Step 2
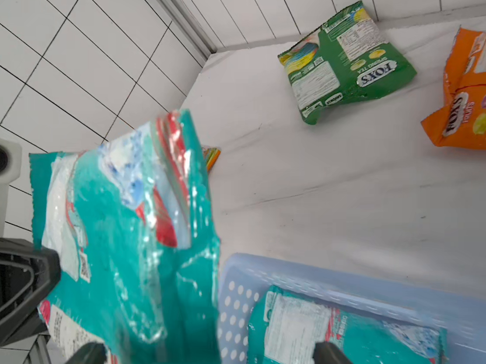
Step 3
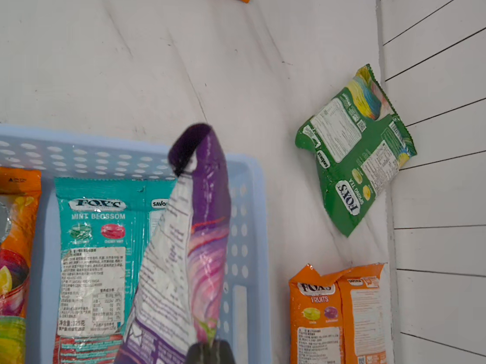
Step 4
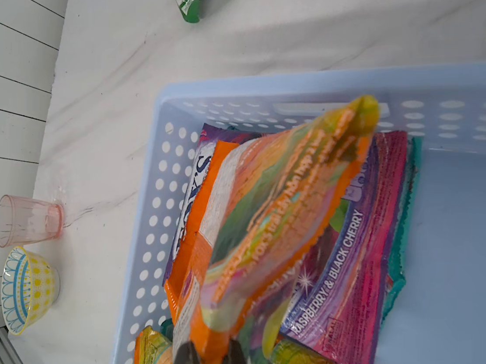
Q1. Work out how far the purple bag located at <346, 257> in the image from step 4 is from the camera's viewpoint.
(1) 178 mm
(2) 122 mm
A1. (1)

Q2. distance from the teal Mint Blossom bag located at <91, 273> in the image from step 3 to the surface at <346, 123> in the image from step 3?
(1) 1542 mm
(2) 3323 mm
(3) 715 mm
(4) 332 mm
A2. (4)

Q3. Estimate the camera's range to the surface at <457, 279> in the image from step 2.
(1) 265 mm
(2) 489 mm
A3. (1)

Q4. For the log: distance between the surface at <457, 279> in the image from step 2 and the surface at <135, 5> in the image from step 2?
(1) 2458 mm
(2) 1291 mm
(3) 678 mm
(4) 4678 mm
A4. (3)

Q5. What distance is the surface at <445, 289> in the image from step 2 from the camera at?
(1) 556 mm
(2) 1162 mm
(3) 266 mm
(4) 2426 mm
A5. (3)

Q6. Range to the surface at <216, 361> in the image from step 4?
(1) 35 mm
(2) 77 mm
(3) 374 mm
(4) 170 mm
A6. (2)

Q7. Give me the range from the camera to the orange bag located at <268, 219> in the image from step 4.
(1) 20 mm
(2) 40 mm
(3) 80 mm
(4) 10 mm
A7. (3)

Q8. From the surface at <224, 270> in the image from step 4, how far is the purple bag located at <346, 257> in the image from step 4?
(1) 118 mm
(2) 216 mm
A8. (1)

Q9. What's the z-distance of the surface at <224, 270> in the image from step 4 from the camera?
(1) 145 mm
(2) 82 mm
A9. (2)

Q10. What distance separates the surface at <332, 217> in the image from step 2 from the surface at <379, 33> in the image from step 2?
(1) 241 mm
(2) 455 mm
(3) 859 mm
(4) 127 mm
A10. (1)

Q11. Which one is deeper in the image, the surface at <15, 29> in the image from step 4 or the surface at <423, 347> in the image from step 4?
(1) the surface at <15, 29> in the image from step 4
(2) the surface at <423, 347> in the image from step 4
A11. (1)

